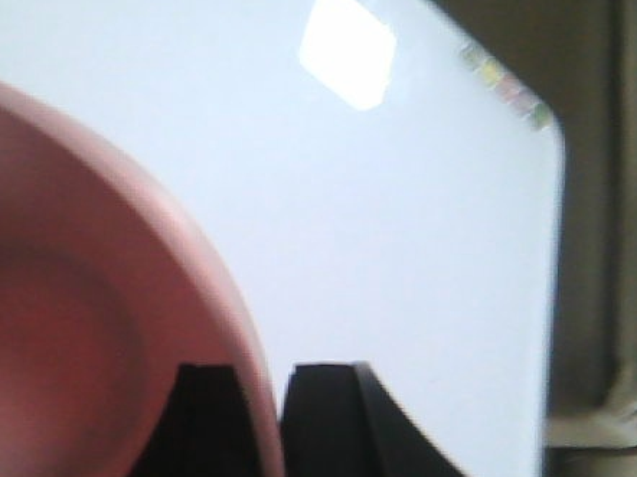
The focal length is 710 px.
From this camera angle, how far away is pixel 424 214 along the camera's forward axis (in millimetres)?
603

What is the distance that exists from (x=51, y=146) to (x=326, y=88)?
421 mm

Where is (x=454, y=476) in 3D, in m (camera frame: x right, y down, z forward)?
(0.016, 0.028, 0.086)

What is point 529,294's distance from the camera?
681mm

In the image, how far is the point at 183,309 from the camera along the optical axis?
0.533ft

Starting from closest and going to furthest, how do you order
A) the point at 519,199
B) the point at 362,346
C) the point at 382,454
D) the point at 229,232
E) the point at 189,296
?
1. the point at 382,454
2. the point at 189,296
3. the point at 229,232
4. the point at 362,346
5. the point at 519,199

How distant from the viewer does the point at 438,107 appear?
64.0cm

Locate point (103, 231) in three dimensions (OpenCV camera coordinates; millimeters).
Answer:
(-49, -2, 159)

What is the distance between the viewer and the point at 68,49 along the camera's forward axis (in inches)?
16.14

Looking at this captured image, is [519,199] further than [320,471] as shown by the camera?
Yes

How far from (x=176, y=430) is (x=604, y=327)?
102.0cm

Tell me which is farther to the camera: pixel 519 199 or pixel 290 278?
pixel 519 199

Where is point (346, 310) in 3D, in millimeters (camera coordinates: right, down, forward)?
(20, 53, 527)

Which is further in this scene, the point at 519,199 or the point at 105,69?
the point at 519,199

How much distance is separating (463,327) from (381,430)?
1.728 ft

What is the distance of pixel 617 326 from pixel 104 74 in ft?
2.631

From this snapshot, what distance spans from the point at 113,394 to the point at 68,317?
21mm

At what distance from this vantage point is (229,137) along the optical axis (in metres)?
0.481

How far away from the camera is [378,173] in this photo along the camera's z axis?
0.574m

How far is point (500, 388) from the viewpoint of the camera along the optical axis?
62.8cm

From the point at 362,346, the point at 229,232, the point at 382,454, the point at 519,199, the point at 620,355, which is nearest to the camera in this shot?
the point at 382,454

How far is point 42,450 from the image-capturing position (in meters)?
0.167

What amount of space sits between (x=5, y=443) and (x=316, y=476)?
105mm
